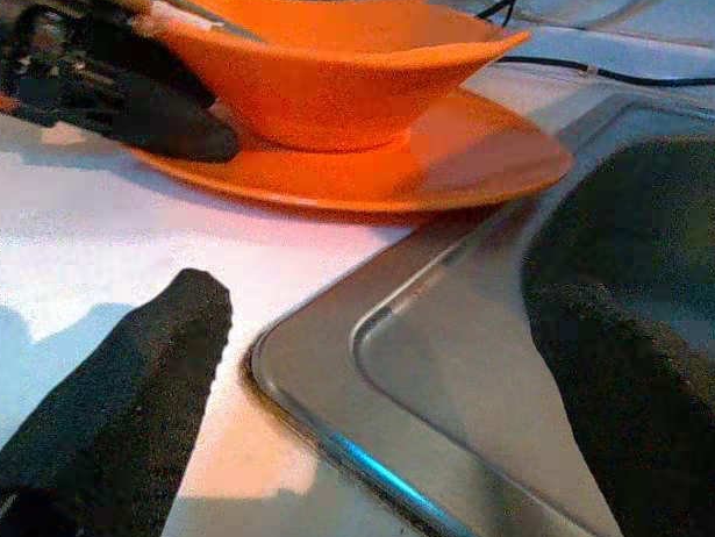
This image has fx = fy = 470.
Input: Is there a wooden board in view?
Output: No.
Input: Is pixel (526,149) at a shallower depth than pixel (607,372)?
Output: No.
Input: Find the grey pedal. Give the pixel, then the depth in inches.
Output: No grey pedal visible.
Input: Point to an orange plate.
Output: (448,162)
Input: What's the camera's distance to pixel (228,360)? Give it in inches. Digits only.
Output: 4.9
